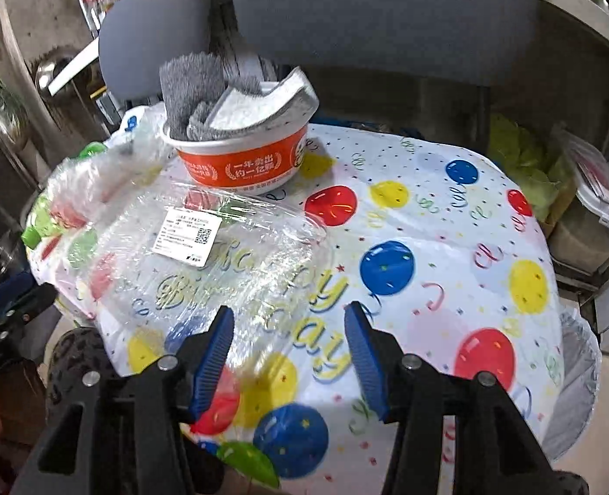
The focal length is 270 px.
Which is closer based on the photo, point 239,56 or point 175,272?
point 175,272

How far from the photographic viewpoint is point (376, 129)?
0.78 metres

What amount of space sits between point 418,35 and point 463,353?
313 mm

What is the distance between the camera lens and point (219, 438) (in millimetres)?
125

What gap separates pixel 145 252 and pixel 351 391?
0.20 m

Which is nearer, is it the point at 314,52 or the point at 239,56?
the point at 314,52

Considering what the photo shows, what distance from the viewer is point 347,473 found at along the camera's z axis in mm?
102

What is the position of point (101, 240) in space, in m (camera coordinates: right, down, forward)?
(-0.223, -0.007, 0.234)

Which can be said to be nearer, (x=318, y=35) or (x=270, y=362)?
(x=270, y=362)

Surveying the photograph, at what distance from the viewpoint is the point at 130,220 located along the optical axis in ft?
0.79

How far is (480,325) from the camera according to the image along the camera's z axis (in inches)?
5.36

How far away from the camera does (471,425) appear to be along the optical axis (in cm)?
5.3

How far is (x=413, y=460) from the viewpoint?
4.2cm

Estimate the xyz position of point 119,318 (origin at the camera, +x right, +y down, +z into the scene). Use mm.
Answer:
(-148, 58, 174)

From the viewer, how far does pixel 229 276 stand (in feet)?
0.62

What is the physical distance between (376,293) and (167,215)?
18.3 cm

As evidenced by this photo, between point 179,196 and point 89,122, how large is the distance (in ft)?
4.60
